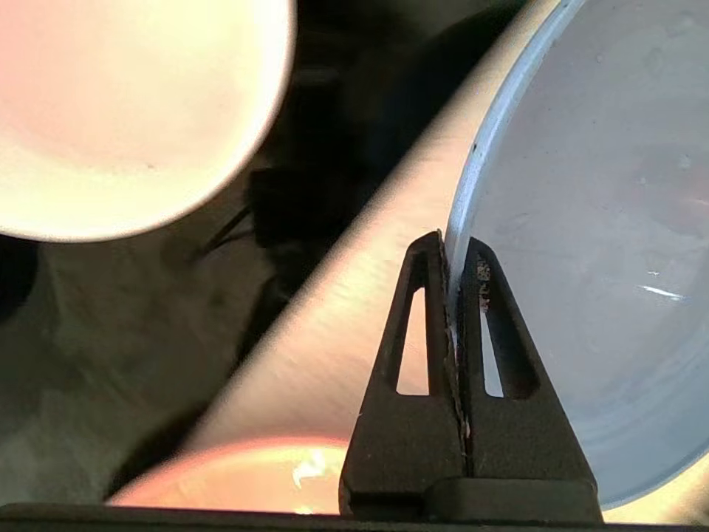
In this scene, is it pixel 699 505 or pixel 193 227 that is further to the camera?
pixel 699 505

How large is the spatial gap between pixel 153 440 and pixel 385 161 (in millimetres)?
172

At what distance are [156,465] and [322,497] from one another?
8.2 cm

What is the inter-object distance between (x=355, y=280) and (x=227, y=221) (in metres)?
0.063

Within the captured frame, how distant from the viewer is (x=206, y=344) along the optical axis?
0.756ft

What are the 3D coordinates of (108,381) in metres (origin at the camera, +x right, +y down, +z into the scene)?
(-0.113, 0.053, 0.230)

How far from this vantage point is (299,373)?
232mm

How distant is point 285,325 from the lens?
0.229 meters

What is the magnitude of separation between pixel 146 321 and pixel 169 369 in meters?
0.025

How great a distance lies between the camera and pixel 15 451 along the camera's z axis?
0.773 ft

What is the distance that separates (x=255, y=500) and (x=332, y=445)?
5.1 centimetres

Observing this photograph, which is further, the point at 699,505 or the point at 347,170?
the point at 699,505

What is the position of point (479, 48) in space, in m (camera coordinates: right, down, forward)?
(0.057, -0.099, 0.215)

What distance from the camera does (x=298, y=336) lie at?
0.229m

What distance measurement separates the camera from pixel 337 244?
0.735 feet

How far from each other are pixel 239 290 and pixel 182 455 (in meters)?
0.087

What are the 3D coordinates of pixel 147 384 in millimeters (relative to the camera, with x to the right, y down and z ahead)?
(-96, 56, 232)

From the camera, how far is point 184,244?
22.0 cm

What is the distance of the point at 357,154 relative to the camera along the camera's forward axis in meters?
0.218

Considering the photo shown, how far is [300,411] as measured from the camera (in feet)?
0.769

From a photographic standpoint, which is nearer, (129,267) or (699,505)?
(129,267)
